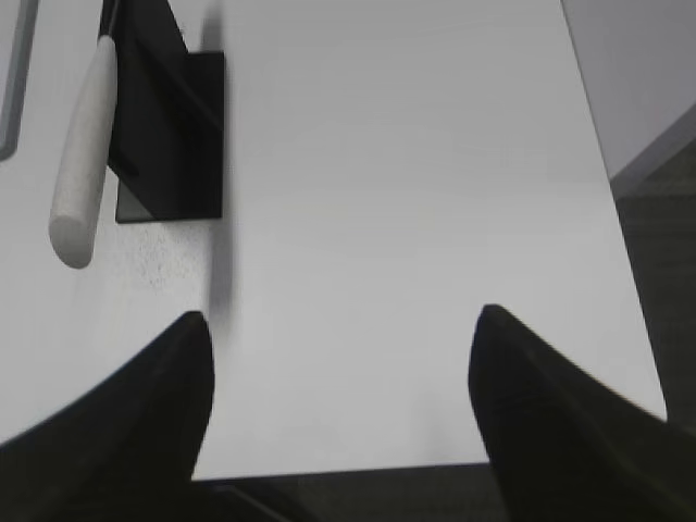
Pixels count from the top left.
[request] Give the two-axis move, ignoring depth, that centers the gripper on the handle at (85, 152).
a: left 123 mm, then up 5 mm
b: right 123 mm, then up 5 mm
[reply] a
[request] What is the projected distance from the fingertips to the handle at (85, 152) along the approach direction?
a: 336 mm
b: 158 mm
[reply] b
